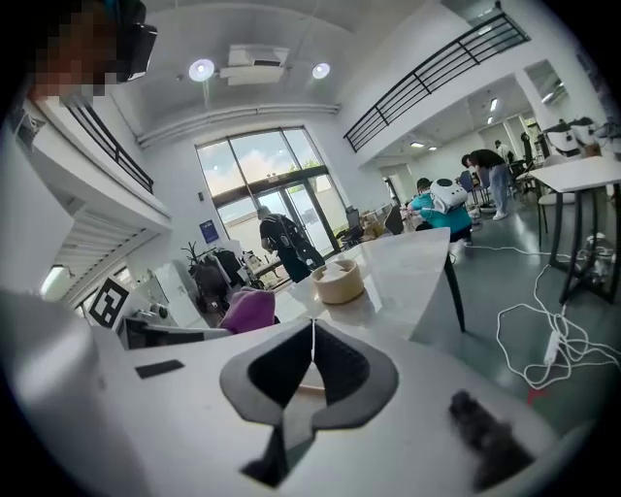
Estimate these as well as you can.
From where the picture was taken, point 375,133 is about 3.77 metres away.
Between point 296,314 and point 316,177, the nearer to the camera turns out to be point 296,314.
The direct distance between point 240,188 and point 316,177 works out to 2.35 metres.
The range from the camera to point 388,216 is 1.77 metres.
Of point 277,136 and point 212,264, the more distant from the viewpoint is point 277,136.
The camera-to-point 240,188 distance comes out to 3.31 metres.
